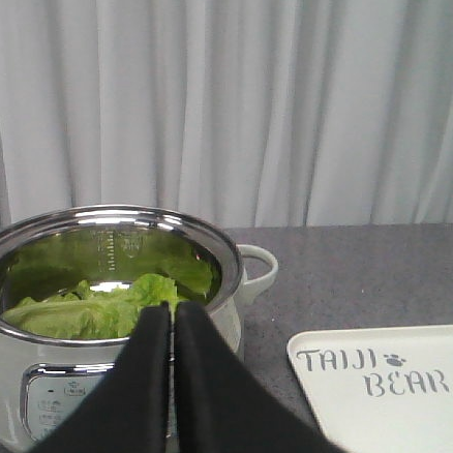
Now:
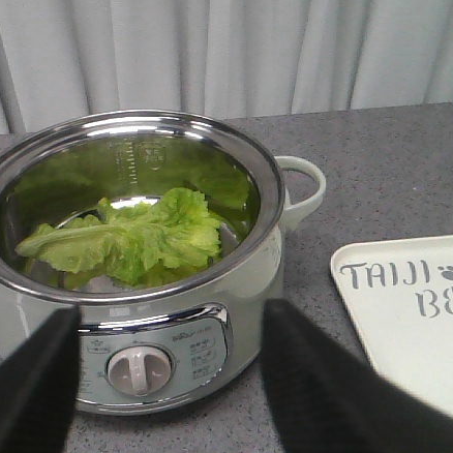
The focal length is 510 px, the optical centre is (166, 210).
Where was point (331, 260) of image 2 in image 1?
[288, 345]
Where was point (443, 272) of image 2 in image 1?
[387, 359]
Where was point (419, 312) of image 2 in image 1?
[366, 392]
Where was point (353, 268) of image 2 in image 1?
[308, 353]
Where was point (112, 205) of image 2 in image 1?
[90, 288]
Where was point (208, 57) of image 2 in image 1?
[182, 173]
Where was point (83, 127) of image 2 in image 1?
[73, 216]
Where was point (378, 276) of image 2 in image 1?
[330, 361]
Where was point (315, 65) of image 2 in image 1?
[274, 185]
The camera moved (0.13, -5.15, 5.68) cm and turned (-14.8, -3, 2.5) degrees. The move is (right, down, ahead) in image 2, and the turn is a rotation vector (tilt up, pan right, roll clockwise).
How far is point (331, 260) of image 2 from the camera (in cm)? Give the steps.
Match in image 1: (288, 345)
Lens distortion: small
Without the rotation = (288, 345) rotated by (14.8, 3, -2.5) degrees = (315, 205)
Shift in y = 205 − 260 = -55 px
Pixels from centre = 205 − 210 = -5 px
Depth = (focal length × move down − pixels from centre × move ahead) ÷ shift = (510 × (-5.15) − (-5) × 5.68) ÷ (-55) = (-2626.5 − (-28.4)) ÷ (-55) = -2598.1 ÷ (-55) = 47.2 cm
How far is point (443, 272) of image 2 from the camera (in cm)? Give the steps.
Match in image 1: (387, 359)
Lens distortion: small
Without the rotation = (387, 359) rotated by (14.8, 3, -2.5) degrees = (414, 215)
Shift in y = 215 − 272 = -57 px
Pixels from centre = 215 − 210 = 5 px
Depth = (focal length × move down − pixels from centre × move ahead) ÷ shift = (510 × (-5.15) − 5 × 5.68) ÷ (-57) = (-2626.5 − 28.4) ÷ (-57) = -2654.9 ÷ (-57) = 46.6 cm
